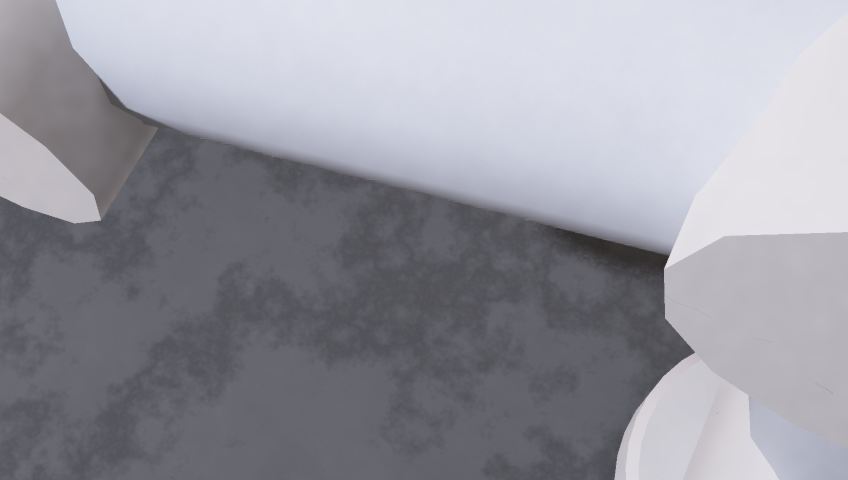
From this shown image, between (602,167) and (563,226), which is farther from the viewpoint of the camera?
(563,226)

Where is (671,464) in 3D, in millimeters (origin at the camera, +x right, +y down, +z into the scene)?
(90, 82, 403)

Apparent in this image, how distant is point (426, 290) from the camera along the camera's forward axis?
0.465 m

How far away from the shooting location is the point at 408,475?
43.7 cm

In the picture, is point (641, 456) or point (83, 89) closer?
point (83, 89)

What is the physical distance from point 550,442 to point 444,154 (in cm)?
27.9

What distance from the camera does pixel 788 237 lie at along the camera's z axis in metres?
0.135

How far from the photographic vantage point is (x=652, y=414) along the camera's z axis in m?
0.410

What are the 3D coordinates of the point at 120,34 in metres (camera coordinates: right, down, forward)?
(-0.055, -0.037, 0.201)

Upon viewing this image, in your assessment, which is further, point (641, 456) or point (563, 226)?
point (641, 456)

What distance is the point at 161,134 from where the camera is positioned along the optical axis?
1.612 ft

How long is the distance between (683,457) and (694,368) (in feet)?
0.112

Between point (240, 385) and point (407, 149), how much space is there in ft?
0.929

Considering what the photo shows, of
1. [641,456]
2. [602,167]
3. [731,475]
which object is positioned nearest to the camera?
[602,167]

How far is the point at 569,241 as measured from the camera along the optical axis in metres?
0.472

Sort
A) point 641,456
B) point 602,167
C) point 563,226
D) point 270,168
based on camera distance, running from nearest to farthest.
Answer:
point 602,167 → point 563,226 → point 641,456 → point 270,168

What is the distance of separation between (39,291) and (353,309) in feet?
0.436

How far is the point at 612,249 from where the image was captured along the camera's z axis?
1.543 feet

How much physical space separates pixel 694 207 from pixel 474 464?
29.3 cm

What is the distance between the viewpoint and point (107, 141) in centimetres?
22.2

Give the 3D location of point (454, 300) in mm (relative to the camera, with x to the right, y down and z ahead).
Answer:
(13, 25, 463)

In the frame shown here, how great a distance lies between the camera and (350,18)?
0.178 m

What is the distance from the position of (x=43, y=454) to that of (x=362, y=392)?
0.130m
